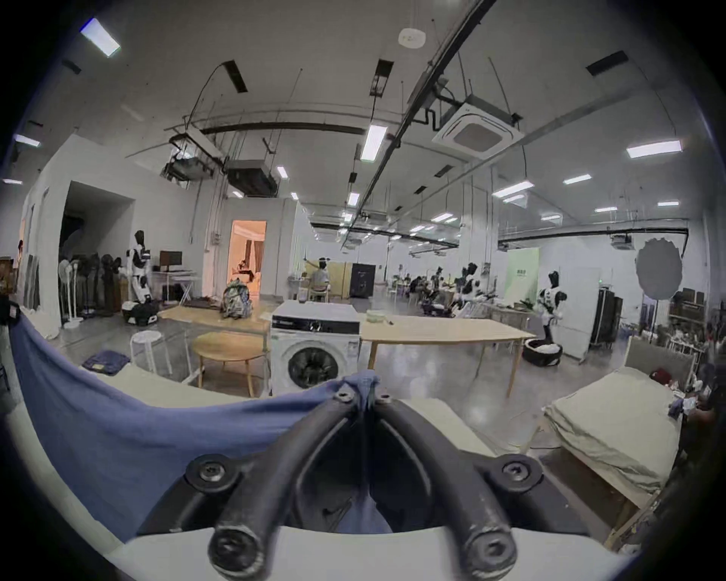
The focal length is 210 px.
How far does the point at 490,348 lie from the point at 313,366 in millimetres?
3587

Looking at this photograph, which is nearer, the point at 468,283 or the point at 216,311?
the point at 216,311

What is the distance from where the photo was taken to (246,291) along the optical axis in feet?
4.926

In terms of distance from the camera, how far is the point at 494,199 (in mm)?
5816

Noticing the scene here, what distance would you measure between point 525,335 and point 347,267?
6.798m

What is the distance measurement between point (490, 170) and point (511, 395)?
699.5 centimetres

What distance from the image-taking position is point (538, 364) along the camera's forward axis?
258.1cm

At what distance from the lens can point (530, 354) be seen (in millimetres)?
2740

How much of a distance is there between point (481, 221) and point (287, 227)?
5.966 metres

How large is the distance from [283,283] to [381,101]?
526.4 centimetres

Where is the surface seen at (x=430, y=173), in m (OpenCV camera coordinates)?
(2.622, -4.526, 7.246)

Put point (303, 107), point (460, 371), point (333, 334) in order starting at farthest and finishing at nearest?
point (303, 107), point (460, 371), point (333, 334)

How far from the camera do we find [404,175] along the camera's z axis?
7766 millimetres

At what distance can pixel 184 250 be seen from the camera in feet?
15.081

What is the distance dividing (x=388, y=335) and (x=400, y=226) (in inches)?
296.86

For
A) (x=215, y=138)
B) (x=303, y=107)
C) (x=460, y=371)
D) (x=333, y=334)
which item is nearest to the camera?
(x=333, y=334)

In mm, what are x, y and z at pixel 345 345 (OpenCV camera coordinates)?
(-117, 365, 1379)

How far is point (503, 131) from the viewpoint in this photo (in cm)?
193.5

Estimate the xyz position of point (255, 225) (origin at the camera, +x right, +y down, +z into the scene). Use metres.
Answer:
(-3.380, -2.037, 6.033)

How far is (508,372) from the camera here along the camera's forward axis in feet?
8.159

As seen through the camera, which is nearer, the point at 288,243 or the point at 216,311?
the point at 216,311

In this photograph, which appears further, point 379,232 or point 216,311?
point 379,232

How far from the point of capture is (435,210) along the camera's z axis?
7.933 meters
